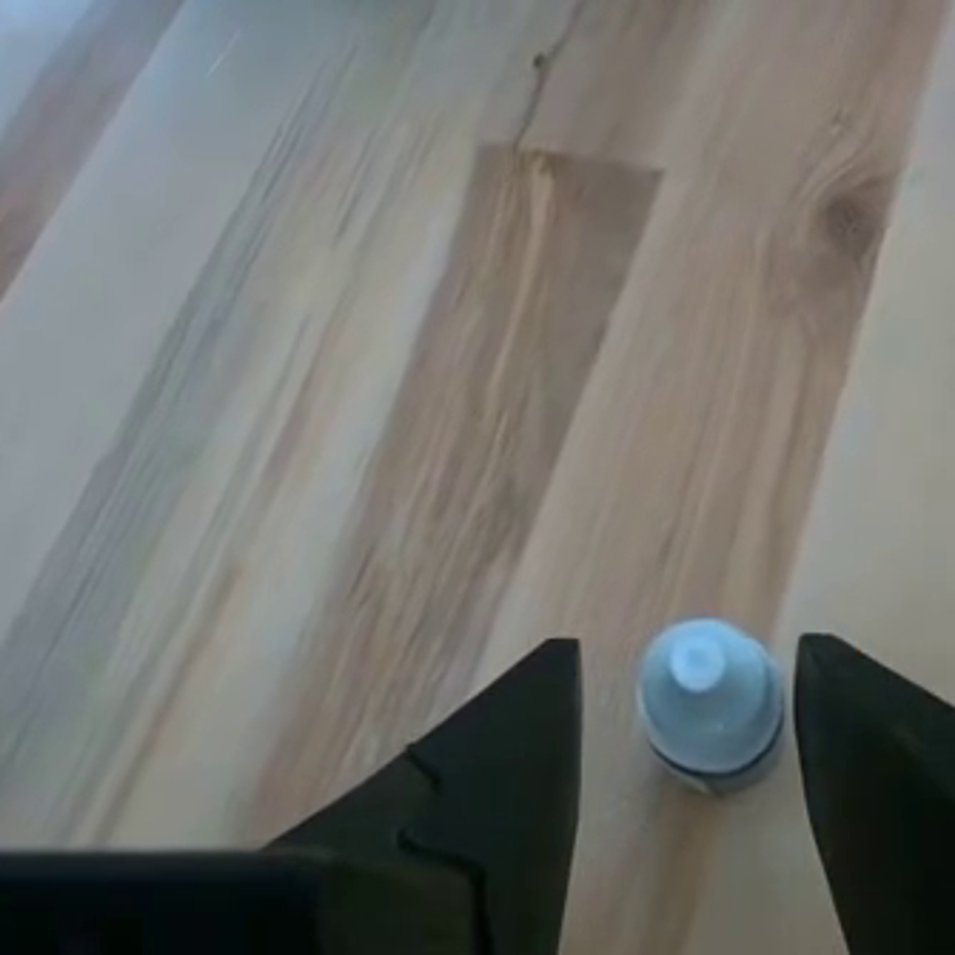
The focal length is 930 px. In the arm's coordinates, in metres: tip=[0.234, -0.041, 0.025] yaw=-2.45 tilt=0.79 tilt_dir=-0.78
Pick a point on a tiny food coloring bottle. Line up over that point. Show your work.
Tiny food coloring bottle: at (711, 716)
Going straight down, the gripper lands at: (697, 697)
Gap right in the image ≈ 0.002 m
Gap up in the image ≈ -0.001 m
Image right, in the arm's axes = (cos(yaw), sin(yaw)) = (cos(-2.45), sin(-2.45)) = (-0.770, -0.638)
Image up, in the arm's axes = (-sin(yaw), cos(yaw)) = (0.638, -0.770)
Move = gap right × image right + gap up × image up = 0.002 × (-0.770, -0.638) + (-0.001) × (0.638, -0.770) = (-0.002, -0.001) m
Goal = tip + move = (0.234, -0.041) + (-0.002, -0.001) = (0.232, -0.042) m
Distance to move = √((-0.002)² + (-0.001)²) = 0.002 m
Already lined up (within 0.02 m)? 0.002 < 0.02, so yes
